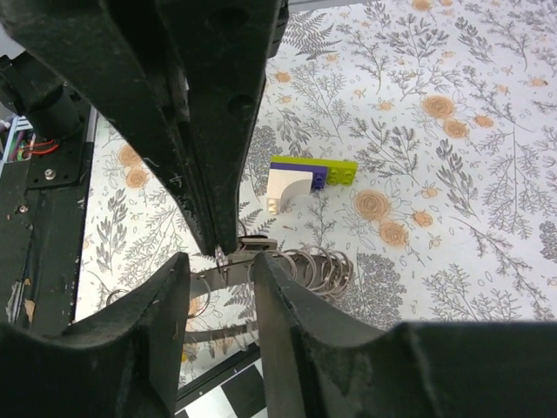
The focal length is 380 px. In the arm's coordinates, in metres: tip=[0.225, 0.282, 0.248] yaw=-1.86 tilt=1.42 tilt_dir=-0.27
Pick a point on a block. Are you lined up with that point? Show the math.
Block: at (320, 170)
Going straight down, the gripper lands at: (248, 365)
Gap right in the picture ≈ 0.087 m
Gap up in the picture ≈ 0.195 m
Picture right, in the arm's axes = (cos(yaw), sin(yaw)) = (cos(-1.86), sin(-1.86)) = (-0.285, -0.958)
Picture up, in the arm's axes = (-sin(yaw), cos(yaw)) = (0.958, -0.285)
Move = gap right * picture right + gap up * picture up = 0.087 * (-0.285, -0.958) + 0.195 * (0.958, -0.285) = (0.162, -0.139) m
Goal = tip + move = (0.225, 0.282) + (0.162, -0.139) = (0.387, 0.143) m
Length of the move = sqrt(0.162^2 + (-0.139)^2) = 0.213 m
Lined up (within 0.02 m)? 0.213 >= 0.02, so no
